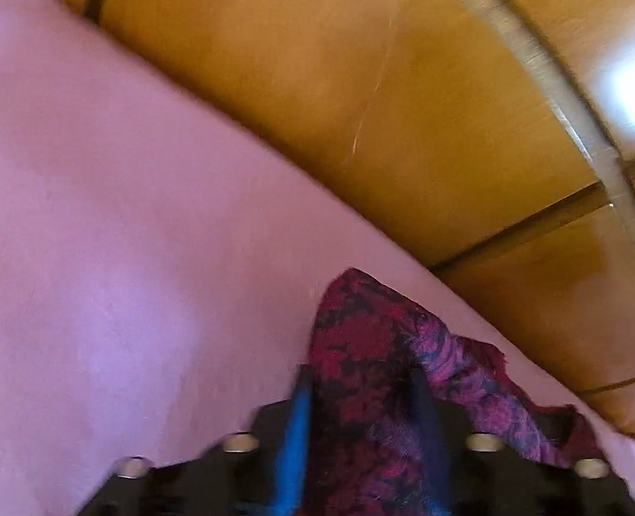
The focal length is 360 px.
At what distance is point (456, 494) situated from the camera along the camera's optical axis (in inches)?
2.44

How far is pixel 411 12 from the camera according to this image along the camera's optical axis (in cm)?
15.9

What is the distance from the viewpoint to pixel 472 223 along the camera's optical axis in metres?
0.262

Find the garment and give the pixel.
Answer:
(374, 353)

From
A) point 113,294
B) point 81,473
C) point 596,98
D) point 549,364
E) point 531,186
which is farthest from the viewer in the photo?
point 549,364

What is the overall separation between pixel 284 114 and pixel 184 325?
0.162 m

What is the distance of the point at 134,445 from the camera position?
0.098 metres

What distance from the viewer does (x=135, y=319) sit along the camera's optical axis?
117 mm

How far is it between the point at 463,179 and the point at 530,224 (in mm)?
69

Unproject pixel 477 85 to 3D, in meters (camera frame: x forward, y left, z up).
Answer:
(0.182, -0.091, 0.105)

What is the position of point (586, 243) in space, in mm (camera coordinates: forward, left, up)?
(234, -217, 16)

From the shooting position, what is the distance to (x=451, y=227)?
0.894ft

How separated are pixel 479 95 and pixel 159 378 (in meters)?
0.219

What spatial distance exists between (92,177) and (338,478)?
0.147m

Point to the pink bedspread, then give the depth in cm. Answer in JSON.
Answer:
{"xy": [70, 247], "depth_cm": 11.0}

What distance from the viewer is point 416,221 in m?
0.277

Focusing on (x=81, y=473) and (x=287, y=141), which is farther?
(x=287, y=141)

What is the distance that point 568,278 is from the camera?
0.269 m

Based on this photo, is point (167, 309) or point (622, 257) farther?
point (622, 257)
